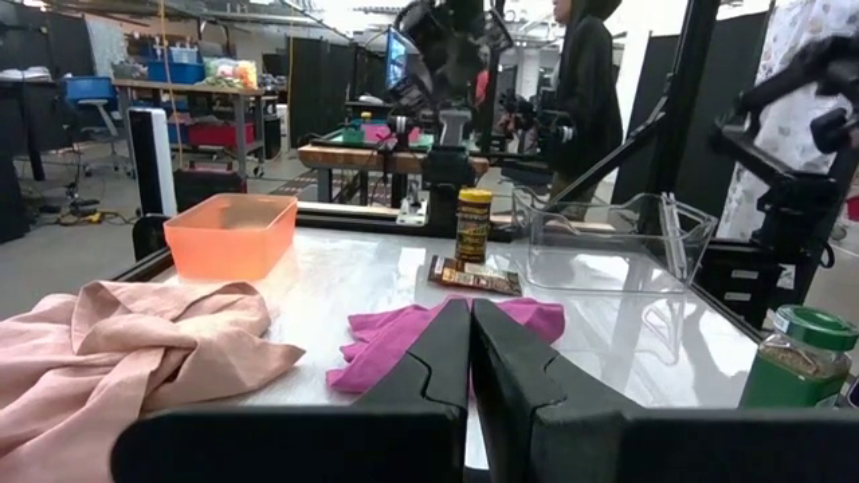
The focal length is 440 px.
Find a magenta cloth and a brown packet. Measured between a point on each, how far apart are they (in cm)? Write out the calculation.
Magenta cloth: pixel (385, 333), depth ≈ 38.5 cm
Brown packet: pixel (451, 273), depth ≈ 58.4 cm
Gap in the image plane ≈ 7.8 cm
Depth gap = 58.4 − 38.5 = 19.9 cm
Total distance = √(gap in the image plane² + depth gap²) = √(7.8² + 19.9²) = 21.4 cm
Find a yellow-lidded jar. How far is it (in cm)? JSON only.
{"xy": [475, 199], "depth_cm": 62.0}
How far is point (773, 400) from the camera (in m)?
0.320
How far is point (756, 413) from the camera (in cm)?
3.5
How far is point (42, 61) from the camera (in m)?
3.629
